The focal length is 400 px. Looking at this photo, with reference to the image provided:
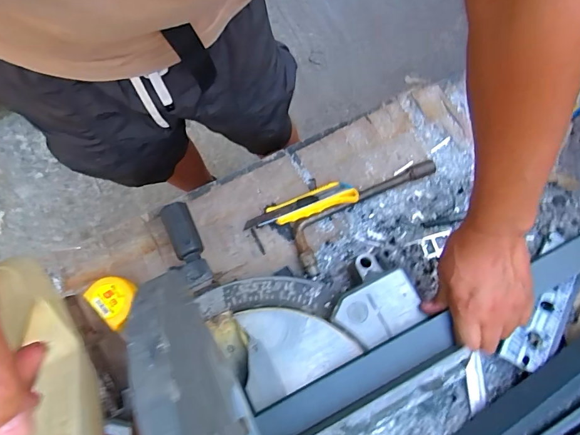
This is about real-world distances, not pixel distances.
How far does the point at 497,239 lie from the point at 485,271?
0.04 m

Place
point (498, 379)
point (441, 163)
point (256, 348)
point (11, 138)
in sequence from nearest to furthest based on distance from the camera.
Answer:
point (256, 348) < point (498, 379) < point (441, 163) < point (11, 138)

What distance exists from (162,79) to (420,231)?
0.43m

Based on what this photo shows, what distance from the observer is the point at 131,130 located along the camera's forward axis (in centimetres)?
66.7

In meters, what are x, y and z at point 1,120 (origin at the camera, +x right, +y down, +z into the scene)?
(-0.998, -0.337, 1.394)

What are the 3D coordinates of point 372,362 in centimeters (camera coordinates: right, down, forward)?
(9.8, 17.2, 47.4)

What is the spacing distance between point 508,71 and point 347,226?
1.076 ft

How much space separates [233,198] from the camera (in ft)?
2.00

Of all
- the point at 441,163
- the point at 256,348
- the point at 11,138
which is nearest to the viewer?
the point at 256,348

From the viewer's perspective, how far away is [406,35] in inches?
59.90

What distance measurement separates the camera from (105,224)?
1.31 m

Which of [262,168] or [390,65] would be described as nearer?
[262,168]

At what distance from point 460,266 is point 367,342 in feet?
0.48

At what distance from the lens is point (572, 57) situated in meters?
0.28

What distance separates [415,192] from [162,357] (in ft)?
1.59

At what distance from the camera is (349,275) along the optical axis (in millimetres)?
582

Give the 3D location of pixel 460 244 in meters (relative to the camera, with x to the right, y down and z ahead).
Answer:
(0.193, 0.030, 0.445)

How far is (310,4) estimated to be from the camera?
1.52 metres

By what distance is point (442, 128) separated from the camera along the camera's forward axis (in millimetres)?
637

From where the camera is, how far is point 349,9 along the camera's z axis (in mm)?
1554

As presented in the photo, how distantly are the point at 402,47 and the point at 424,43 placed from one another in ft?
0.27

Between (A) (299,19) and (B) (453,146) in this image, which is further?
(A) (299,19)

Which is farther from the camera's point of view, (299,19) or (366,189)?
(299,19)
